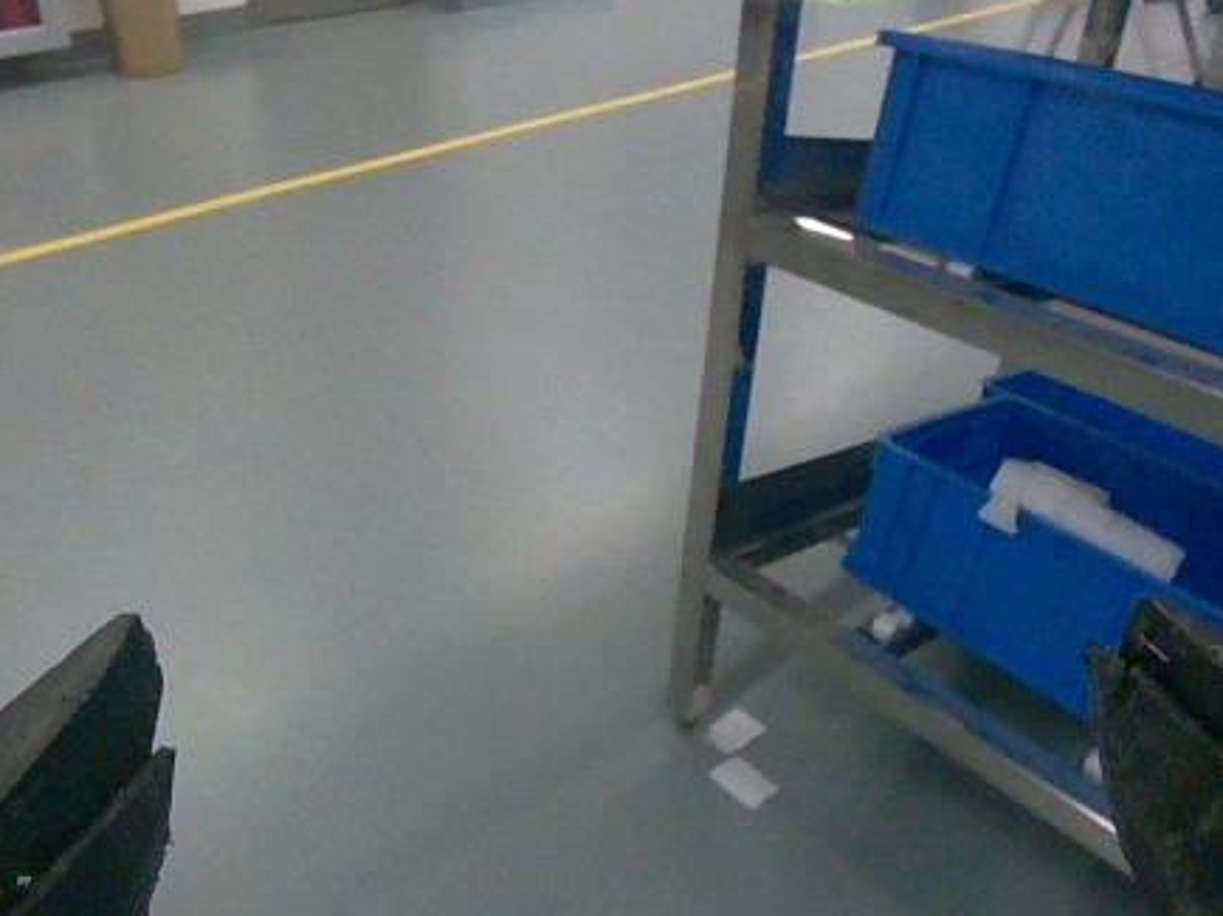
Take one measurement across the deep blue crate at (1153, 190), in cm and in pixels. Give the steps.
Actual size ≈ 17.4 cm
Opposite edges: (1128, 317), (1175, 85)
Size in the image = sqrt((1175 - 1128)^2 + (317 - 85)^2) = 237 px
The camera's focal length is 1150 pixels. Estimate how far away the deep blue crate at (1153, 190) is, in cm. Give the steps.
Distance from the camera = focal length * actual size / size in the image = 1150 * 17.4 / 237 = 84.4 cm
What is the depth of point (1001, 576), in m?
1.13
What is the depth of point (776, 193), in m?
1.07
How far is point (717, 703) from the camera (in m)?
1.48
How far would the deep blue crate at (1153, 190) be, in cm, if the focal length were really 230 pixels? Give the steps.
Distance from the camera = focal length * actual size / size in the image = 230 * 17.4 / 237 = 16.9 cm
